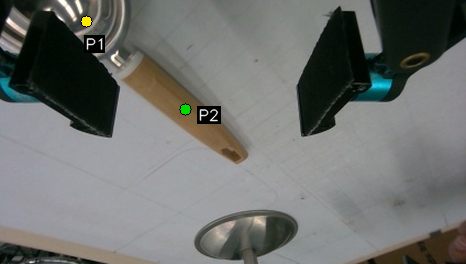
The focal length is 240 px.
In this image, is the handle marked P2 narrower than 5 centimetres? Yep.
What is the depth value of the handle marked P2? 15.9 centimetres.
